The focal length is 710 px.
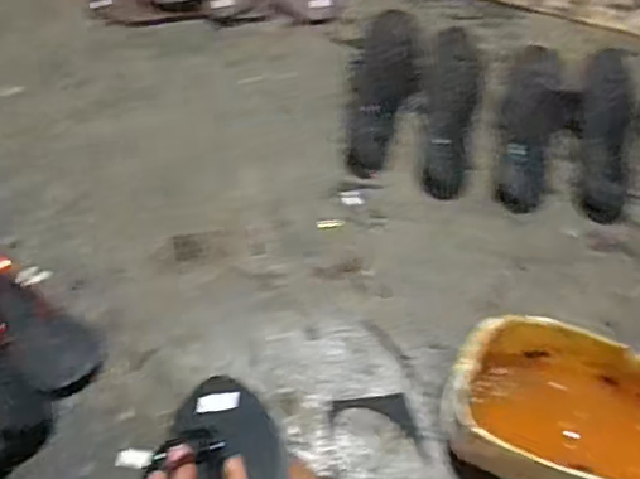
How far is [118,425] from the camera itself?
0.644 m

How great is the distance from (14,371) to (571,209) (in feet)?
1.961

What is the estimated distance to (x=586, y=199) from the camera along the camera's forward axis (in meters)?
0.789

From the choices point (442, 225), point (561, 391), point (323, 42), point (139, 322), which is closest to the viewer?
point (561, 391)

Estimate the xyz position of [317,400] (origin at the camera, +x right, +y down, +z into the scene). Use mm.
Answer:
(-2, 151, 664)

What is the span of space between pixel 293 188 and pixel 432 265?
175 mm

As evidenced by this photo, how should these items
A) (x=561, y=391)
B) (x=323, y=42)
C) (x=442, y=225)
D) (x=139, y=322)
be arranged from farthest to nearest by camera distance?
(x=323, y=42), (x=442, y=225), (x=139, y=322), (x=561, y=391)

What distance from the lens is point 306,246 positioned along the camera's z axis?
744mm

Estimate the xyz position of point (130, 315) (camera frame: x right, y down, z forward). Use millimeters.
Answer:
(-188, 76, 699)

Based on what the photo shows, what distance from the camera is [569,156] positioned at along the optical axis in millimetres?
811

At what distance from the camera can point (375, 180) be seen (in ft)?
2.601

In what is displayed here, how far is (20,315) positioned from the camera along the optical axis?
67.9 centimetres

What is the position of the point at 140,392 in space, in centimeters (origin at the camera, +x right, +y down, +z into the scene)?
(-16.7, 14.3, 66.0)

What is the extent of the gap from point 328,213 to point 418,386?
0.706 feet

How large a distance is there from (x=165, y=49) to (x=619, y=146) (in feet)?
1.872

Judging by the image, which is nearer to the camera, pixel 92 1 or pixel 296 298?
pixel 296 298

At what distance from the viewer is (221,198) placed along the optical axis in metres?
0.791

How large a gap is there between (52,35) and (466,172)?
1.848 feet

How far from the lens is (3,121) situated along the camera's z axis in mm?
849

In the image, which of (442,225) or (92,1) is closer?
(442,225)

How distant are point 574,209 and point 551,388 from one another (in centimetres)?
24.3

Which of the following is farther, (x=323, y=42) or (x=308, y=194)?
(x=323, y=42)

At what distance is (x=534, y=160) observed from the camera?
0.813m
